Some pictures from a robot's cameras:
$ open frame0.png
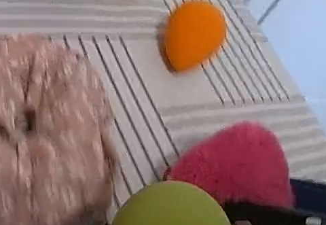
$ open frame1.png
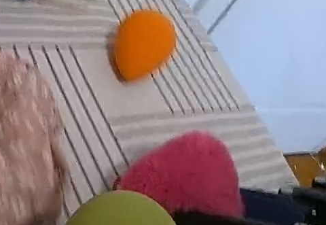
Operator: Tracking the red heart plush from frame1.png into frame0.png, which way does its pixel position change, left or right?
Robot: Right.
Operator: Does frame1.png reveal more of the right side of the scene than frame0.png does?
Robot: Yes.
